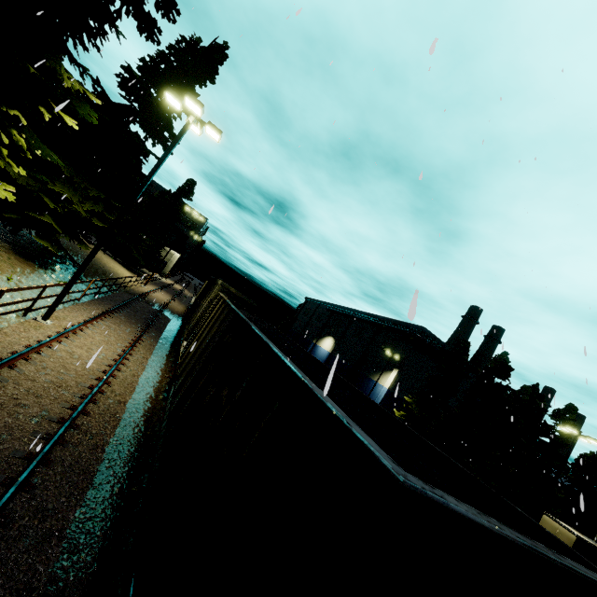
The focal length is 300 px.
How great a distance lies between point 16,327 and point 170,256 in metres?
50.3

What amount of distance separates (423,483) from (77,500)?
6689mm

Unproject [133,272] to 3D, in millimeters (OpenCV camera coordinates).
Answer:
(-21201, -3303, 38438)

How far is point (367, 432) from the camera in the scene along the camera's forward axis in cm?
292

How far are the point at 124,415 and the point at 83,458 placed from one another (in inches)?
96.1

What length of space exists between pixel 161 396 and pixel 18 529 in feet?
21.7

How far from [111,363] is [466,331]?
60.6 metres

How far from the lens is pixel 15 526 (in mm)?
4414

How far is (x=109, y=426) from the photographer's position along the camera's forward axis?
25.8ft

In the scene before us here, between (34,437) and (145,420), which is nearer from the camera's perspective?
(34,437)

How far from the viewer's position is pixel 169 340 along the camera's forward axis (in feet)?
61.0

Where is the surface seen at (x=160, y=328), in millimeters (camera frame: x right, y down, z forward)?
(-9356, 2061, 20297)

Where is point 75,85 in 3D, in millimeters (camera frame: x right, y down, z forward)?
(-6742, -6432, 9008)

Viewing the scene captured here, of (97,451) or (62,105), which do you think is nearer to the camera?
(62,105)

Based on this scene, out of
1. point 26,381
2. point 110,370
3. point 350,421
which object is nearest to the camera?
point 350,421

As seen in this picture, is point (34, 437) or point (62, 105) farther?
point (34, 437)

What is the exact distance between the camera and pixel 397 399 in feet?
150

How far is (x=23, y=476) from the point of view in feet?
16.3

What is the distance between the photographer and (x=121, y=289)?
24609 mm

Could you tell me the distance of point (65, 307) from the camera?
13.9m

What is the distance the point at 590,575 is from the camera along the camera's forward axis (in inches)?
82.2

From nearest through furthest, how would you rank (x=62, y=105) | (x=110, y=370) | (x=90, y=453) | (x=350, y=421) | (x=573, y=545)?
(x=350, y=421), (x=62, y=105), (x=90, y=453), (x=110, y=370), (x=573, y=545)

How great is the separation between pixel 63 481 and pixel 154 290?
1197 inches
